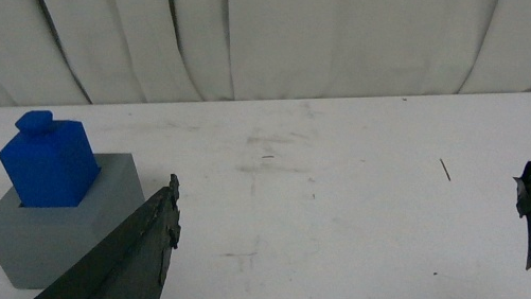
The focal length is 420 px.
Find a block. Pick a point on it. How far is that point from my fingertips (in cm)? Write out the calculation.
Where the fingertips would meet: pixel (331, 189), depth ≈ 10.0 cm
Block: pixel (49, 162), depth ≈ 31.2 cm
Forward = object depth - fingertip depth = 31.2 - 10.0 = 21.2 cm
Right of the fingertips ≈ -19.4 cm
Down from the fingertips ≈ 2.9 cm
Distance = √(forward² + right² + down²) = √(21.2² + (-19.4)² + 2.9²) = 28.9 cm
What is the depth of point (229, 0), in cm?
52.1
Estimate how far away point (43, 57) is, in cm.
56.1
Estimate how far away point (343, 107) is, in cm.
60.8
